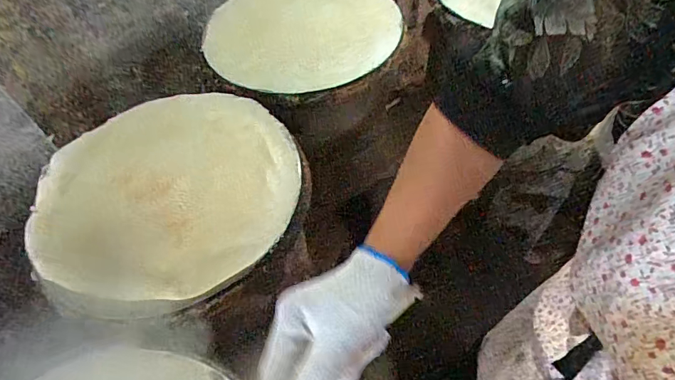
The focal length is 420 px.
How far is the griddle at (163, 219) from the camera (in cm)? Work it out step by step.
Edges: (31, 207), (298, 205)
True size ≈ 39.0 cm
Size in pixels = √((298 − 31)² + (207 − 205)²) = 267 px
Depth = focal length × true size ÷ size in pixels = 420 × 39.0 ÷ 267 = 61.3 cm
